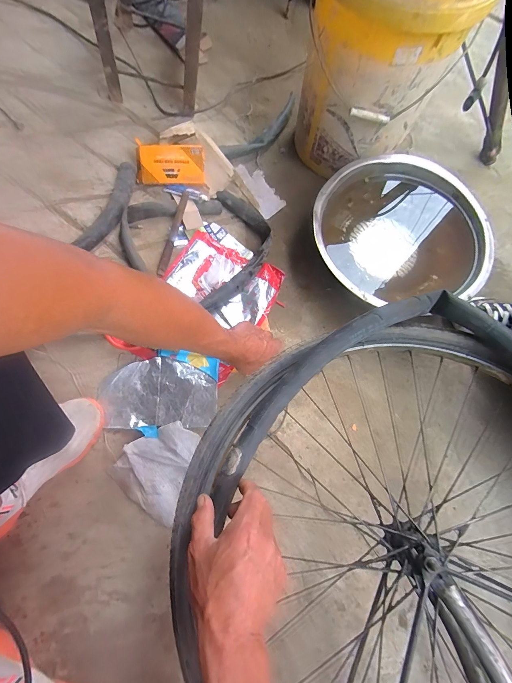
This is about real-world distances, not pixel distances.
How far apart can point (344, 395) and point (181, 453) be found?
33.6 centimetres

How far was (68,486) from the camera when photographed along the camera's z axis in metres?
0.521

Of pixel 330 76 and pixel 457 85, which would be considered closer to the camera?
pixel 330 76

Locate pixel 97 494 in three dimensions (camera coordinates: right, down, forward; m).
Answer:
(-0.273, 0.263, 0.515)

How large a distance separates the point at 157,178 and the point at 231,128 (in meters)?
0.301

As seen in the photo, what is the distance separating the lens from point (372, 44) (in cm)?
54.9

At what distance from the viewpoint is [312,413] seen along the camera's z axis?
0.598 m

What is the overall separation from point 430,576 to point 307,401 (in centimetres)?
33.6

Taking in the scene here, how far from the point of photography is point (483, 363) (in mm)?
406

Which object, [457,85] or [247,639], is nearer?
[247,639]

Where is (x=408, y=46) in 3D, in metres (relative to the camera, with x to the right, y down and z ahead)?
(0.257, -0.499, 0.546)

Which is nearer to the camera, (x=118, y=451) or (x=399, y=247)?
(x=118, y=451)

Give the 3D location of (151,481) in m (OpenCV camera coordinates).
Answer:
(-0.182, 0.244, 0.523)

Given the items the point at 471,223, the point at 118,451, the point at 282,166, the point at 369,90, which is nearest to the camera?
the point at 118,451

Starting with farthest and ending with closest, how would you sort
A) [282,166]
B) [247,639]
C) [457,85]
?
1. [457,85]
2. [282,166]
3. [247,639]

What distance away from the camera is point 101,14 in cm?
61.3

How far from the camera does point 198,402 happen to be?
56.4 cm

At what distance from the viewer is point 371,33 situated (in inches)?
21.21

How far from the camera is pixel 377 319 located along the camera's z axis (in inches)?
15.79

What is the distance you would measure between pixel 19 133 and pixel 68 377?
545 millimetres

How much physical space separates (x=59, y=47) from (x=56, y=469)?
38.43 inches

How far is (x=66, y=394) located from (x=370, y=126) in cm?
82.7

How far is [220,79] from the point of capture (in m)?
0.891
